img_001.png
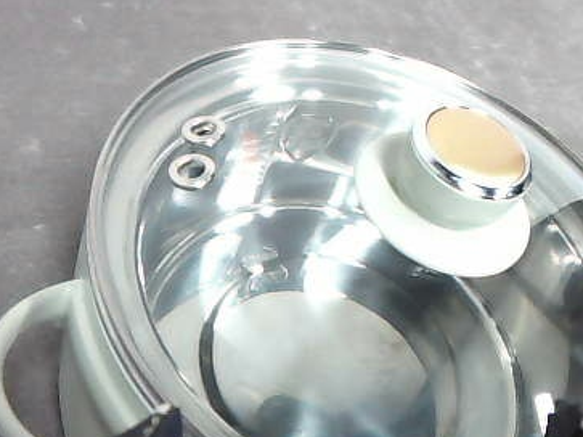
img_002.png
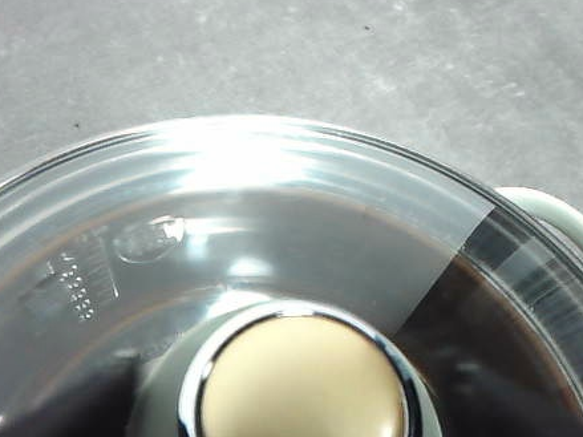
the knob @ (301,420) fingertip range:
2.3 cm
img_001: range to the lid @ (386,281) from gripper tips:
28.1 cm
